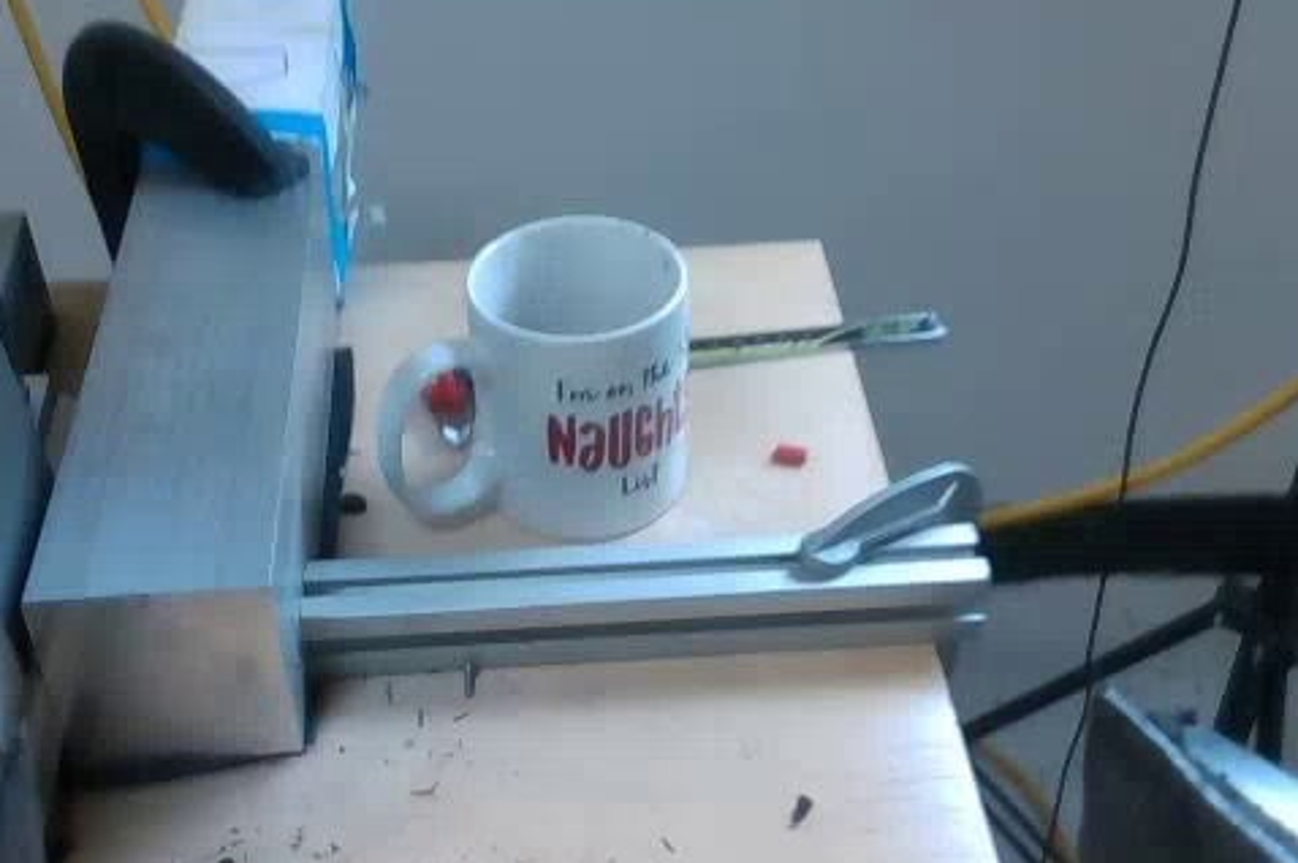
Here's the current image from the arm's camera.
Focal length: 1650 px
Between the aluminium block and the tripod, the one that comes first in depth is the aluminium block.
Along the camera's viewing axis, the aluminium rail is 58 cm out.
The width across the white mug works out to 11 cm.
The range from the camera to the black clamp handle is 69 cm.
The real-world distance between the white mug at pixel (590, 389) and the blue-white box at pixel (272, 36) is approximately 32 cm.
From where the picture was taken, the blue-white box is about 81 cm away.
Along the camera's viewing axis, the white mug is 60 cm out.
